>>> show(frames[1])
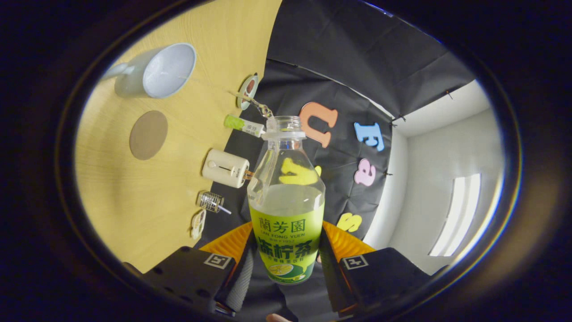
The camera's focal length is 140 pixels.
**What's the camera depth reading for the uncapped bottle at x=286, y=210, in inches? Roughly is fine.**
About 4 inches.

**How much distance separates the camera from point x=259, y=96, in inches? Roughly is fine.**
About 32 inches.

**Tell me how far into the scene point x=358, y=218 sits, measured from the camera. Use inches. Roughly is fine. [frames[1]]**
About 41 inches.

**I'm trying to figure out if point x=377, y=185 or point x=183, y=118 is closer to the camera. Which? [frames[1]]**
Point x=183, y=118.

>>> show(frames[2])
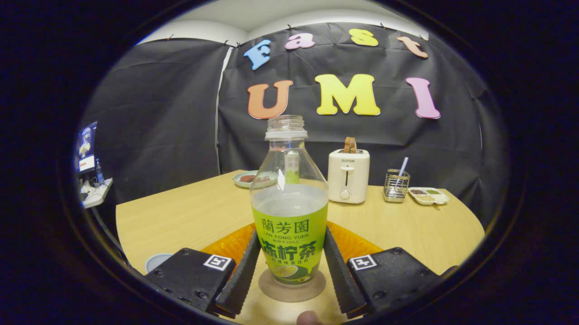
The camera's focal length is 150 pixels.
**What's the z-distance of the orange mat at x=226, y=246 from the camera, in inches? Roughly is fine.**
About 3 inches.

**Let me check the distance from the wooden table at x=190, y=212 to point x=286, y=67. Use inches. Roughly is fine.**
About 39 inches.

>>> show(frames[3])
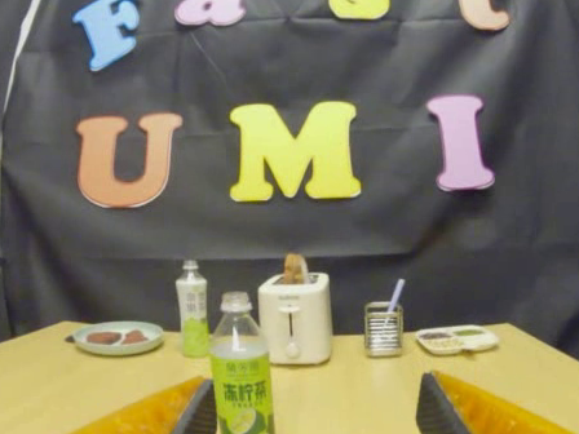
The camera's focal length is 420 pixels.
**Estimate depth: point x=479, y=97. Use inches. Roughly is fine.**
About 37 inches.

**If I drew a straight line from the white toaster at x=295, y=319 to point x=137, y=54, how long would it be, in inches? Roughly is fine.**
About 39 inches.

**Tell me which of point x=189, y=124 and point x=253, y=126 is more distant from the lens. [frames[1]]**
Point x=253, y=126.

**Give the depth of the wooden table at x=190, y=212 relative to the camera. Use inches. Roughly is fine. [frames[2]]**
About 13 inches.

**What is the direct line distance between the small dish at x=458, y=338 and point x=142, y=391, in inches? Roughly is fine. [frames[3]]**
About 22 inches.

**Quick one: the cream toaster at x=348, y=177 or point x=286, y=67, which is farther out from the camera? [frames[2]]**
Point x=286, y=67.

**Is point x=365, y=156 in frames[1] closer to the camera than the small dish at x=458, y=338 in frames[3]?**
No.

